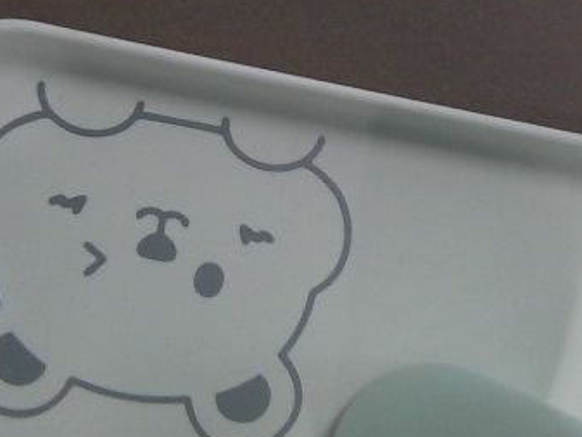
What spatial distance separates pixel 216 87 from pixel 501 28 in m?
0.081

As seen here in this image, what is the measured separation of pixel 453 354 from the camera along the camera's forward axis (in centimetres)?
22.9

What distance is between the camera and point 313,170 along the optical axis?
21.8 cm

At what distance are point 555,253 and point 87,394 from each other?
5.31 inches

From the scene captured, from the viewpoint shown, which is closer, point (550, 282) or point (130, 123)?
point (130, 123)

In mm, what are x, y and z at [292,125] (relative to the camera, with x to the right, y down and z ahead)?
(0, -25, 215)

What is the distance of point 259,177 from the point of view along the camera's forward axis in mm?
216

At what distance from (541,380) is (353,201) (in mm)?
74

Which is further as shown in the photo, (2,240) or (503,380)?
(503,380)

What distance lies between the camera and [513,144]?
221 mm

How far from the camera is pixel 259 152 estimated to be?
0.215 m

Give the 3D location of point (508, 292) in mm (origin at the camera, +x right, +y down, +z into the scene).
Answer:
(61, 20, 229)

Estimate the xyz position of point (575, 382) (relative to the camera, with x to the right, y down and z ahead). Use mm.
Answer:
(80, 46, 235)

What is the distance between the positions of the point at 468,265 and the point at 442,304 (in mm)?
13

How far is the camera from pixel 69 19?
0.678 ft

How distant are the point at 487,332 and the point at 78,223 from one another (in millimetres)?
117

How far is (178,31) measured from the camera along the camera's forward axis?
0.691 ft

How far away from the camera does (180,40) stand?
0.211 meters

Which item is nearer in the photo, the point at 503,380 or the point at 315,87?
the point at 315,87

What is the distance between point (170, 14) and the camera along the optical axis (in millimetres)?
210

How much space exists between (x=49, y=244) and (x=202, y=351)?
51 mm
